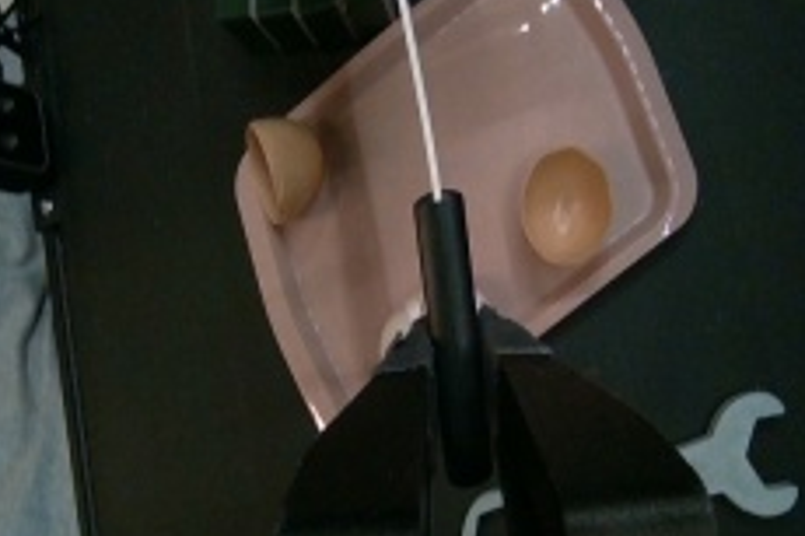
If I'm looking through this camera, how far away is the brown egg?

roughly 25.8 cm

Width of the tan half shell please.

roughly 4.0 cm

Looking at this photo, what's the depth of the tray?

roughly 28.1 cm

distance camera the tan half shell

roughly 27.5 cm

